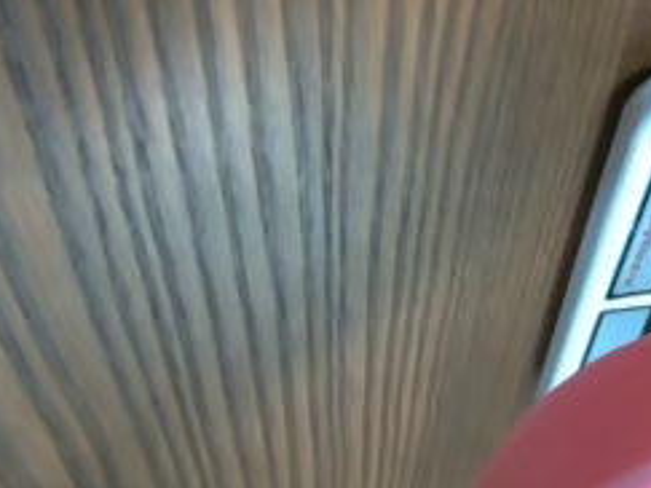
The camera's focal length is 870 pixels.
Depth of the point at (424,435) from the viewer?
=> 314 mm
So how far away from us is the point at (617,138) in this picture?
=> 200 mm
Which of these is closer to the viewer: the point at (57,231) or the point at (467,9)?
=> the point at (467,9)
Please estimate how far the point at (210,207) lies from the point at (617,138).
=> 96 mm
